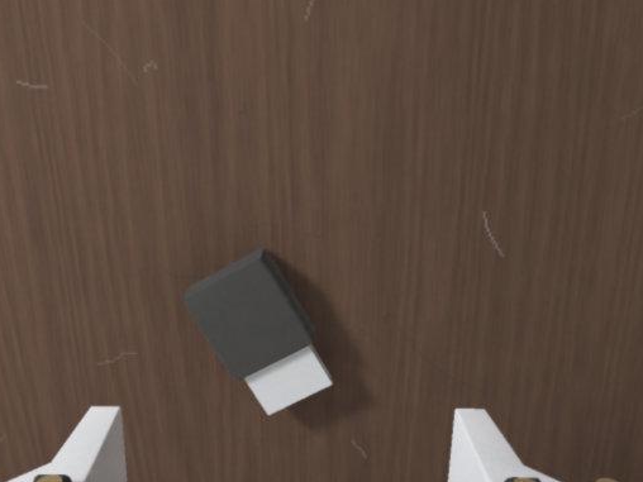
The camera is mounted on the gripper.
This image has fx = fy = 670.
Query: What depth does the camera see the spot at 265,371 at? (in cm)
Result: About 20.5 cm.
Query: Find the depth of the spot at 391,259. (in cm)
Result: Looks like 20.5 cm.
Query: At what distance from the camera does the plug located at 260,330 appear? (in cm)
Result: The plug located at 260,330 sits about 19.9 cm away.
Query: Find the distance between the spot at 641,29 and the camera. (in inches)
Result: Close to 7.4 in.
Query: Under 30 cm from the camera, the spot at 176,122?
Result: Yes
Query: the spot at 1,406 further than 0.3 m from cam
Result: No
